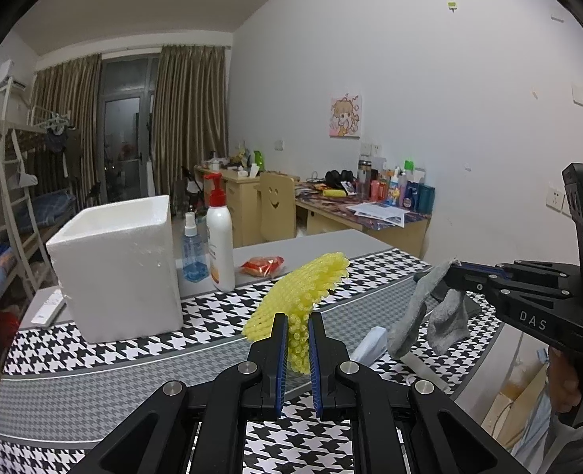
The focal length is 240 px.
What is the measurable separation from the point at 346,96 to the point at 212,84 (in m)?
2.732

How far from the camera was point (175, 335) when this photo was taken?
0.976 feet

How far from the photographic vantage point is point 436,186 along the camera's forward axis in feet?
3.608

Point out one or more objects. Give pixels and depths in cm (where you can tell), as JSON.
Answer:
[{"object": "pale face mask", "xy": [370, 346], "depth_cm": 24.7}, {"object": "white pump bottle", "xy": [220, 242], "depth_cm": 37.8}, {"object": "yellow foam net sleeve", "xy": [307, 282]}, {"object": "houndstooth table", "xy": [97, 378]}, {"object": "blue spray bottle", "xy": [194, 254], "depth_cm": 42.5}, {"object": "open white foam box", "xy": [116, 266], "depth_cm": 23.7}]

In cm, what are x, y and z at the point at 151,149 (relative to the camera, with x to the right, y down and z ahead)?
(-211.5, -136.8, 310.3)

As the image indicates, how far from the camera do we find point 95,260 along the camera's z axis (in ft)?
0.722

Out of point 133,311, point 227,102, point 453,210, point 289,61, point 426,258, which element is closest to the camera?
point 133,311

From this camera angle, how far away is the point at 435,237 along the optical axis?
3.756 ft

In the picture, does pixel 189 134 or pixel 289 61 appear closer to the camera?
pixel 289 61

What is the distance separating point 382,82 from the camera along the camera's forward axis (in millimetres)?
1224

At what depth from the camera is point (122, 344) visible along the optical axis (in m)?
0.260

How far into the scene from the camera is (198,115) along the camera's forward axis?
3251mm

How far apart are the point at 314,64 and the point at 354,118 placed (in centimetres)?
72.0

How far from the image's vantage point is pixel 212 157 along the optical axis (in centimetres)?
335.4

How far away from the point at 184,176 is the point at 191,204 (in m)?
0.408

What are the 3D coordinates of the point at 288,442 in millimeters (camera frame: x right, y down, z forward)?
(-4, 191, 170)

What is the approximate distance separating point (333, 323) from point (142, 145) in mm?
3911

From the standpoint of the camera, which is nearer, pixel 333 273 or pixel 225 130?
pixel 333 273
